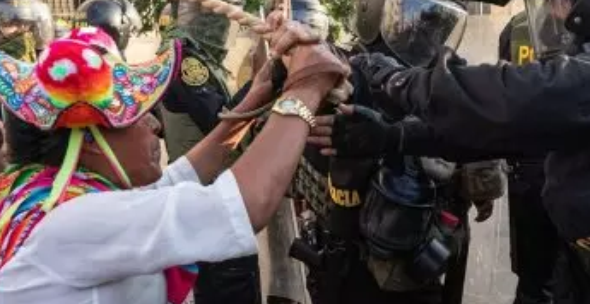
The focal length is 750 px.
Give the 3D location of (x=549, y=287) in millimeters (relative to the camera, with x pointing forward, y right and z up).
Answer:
(3575, 1241, -662)

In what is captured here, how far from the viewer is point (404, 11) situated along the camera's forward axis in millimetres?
2989

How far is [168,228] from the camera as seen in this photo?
4.46ft

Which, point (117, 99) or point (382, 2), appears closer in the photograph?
point (117, 99)

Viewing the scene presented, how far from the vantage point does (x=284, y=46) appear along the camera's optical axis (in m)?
1.55

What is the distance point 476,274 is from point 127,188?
453cm

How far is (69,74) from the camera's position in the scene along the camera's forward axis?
4.78ft

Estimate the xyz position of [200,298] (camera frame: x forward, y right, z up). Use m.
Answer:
(3.60, -0.45, -0.70)

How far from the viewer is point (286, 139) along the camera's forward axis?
1444 mm

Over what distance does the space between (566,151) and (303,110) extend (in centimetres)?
65

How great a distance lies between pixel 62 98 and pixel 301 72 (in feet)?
1.54

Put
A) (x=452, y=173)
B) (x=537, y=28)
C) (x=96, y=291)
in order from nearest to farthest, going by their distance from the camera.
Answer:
(x=96, y=291) → (x=537, y=28) → (x=452, y=173)

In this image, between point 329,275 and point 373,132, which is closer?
point 373,132

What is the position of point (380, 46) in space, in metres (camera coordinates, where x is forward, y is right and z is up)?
(3.07, 0.35, 0.44)

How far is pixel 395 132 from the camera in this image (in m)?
2.14

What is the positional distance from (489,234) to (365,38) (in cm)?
283

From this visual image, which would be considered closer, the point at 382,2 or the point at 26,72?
the point at 26,72

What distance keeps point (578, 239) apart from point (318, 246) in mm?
1451

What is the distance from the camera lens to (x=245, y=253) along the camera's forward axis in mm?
1347

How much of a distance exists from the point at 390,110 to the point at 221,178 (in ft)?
4.10

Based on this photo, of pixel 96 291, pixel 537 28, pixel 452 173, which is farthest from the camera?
pixel 452 173

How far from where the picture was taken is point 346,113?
7.02ft

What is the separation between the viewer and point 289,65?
5.14ft
